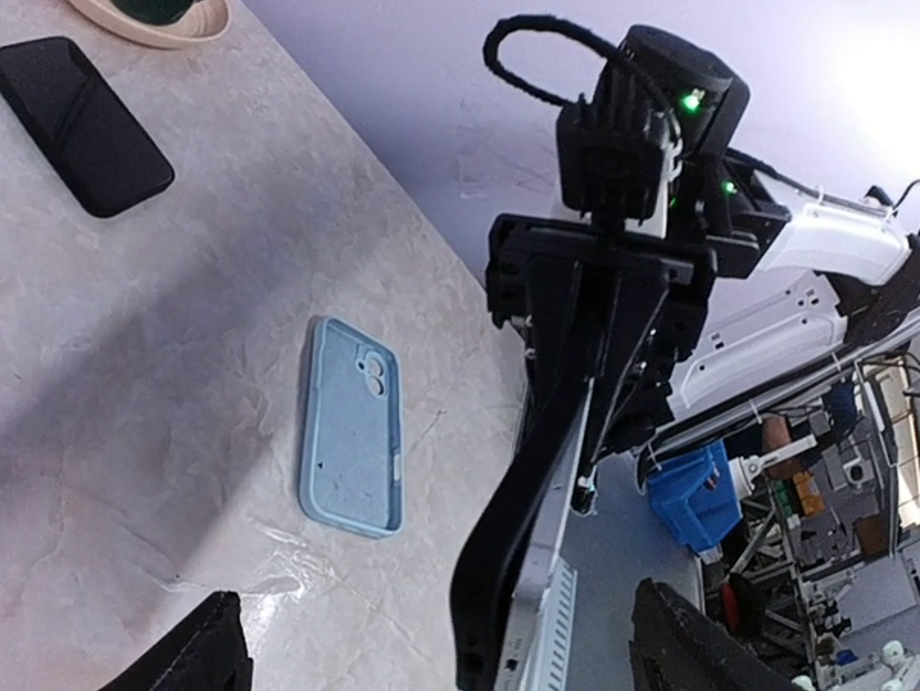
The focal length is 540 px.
The end effector reaches the black phone case at pixel [89, 194] with its fingertips after moving 0.20 m left, 0.06 m up and 0.21 m forward.
